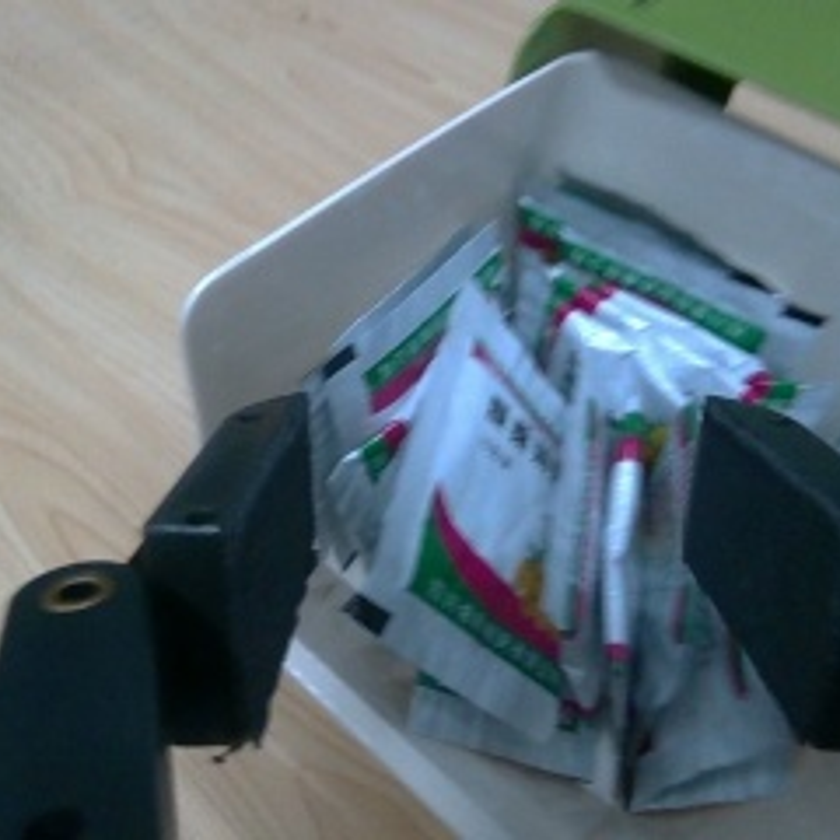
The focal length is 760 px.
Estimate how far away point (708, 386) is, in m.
0.190
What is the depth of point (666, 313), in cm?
19.9
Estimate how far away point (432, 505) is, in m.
0.150
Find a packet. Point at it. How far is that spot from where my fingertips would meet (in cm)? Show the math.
Where the fingertips would meet: at (486, 463), depth ≈ 11.2 cm
Packet: at (456, 582), depth ≈ 15.0 cm
Forward = object depth - fingertip depth = 15.0 - 11.2 = 3.8 cm
Right of the fingertips ≈ -0.3 cm
Down from the fingertips ≈ 2.6 cm
Total distance = sqrt(forward^2 + right^2 + down^2) = sqrt(3.8^2 + (-0.3)^2 + 2.6^2) = 4.6 cm
